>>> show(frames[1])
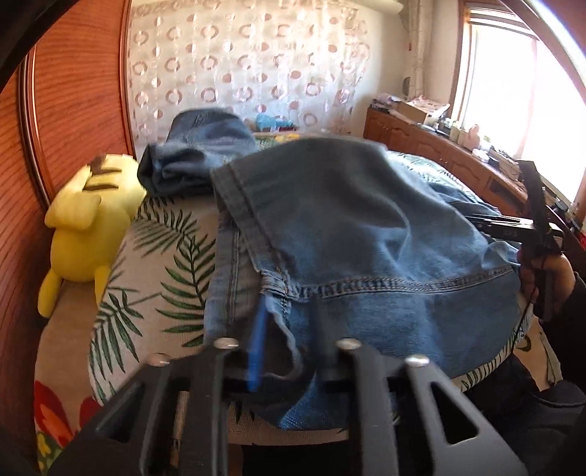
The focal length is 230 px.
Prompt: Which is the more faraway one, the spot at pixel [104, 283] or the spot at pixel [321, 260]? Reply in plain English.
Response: Farther: the spot at pixel [104, 283]

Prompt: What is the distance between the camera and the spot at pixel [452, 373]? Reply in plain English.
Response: The depth is 11.1 centimetres.

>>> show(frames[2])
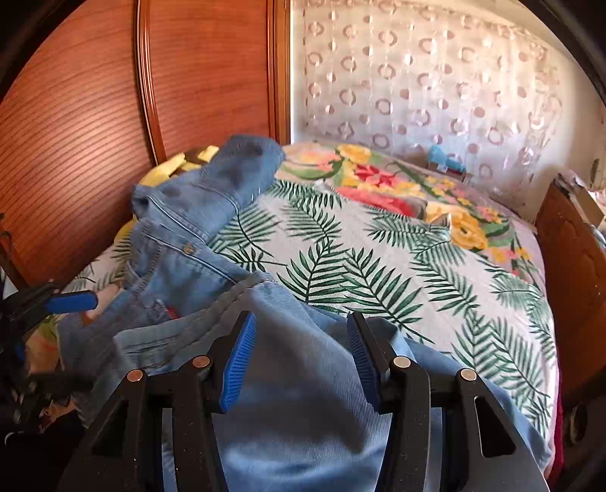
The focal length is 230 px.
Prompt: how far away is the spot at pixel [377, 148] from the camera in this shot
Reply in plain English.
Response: Looks like 172.7 centimetres.

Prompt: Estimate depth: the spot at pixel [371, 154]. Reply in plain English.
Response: It's about 124.6 centimetres away.

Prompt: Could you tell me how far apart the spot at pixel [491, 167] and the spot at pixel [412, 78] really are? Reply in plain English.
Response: approx 90.4 centimetres

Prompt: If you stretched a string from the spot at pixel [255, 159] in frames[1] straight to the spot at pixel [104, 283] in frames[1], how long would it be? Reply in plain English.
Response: Around 41.6 centimetres.

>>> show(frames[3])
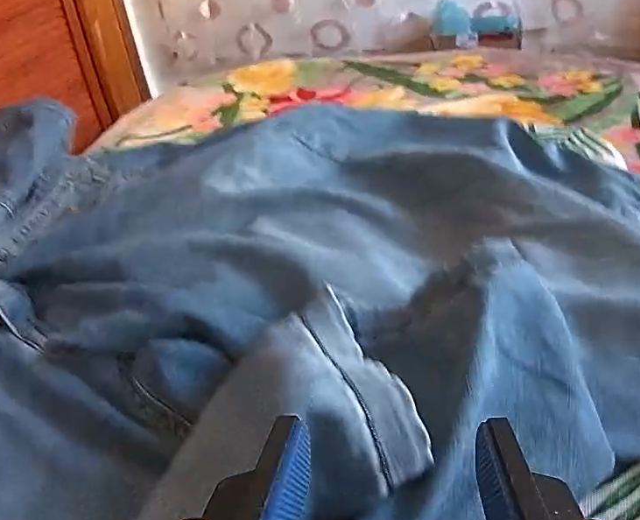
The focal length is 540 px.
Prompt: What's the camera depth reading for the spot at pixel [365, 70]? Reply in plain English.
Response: I'd say 143.3 centimetres.

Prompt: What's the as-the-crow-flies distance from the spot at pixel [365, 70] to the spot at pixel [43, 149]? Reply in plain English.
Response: 112.3 centimetres or so.

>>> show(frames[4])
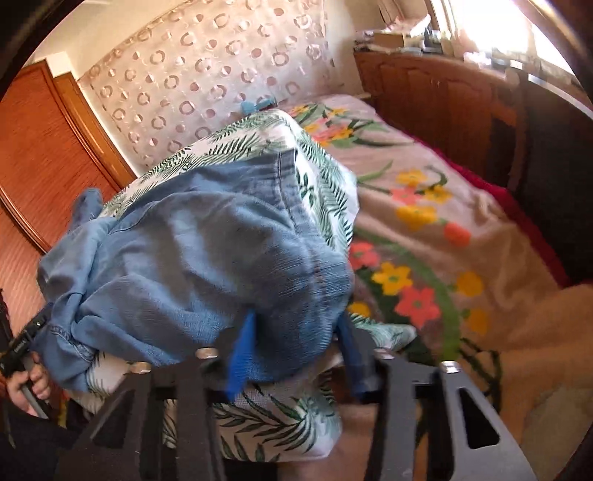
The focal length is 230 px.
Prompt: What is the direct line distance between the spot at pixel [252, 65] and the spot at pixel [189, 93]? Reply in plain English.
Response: Roughly 58.9 centimetres in a straight line.

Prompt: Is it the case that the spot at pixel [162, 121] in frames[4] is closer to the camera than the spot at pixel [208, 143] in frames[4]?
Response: no

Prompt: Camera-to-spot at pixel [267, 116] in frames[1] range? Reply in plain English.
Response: It's roughly 176.6 centimetres from the lens.

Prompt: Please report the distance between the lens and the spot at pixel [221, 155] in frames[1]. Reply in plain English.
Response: Its depth is about 23.7 centimetres.

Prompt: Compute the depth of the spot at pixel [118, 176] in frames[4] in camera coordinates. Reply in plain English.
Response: Roughly 131.4 centimetres.

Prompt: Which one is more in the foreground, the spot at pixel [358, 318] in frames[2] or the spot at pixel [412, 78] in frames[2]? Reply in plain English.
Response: The spot at pixel [358, 318] in frames[2], by the look of it.

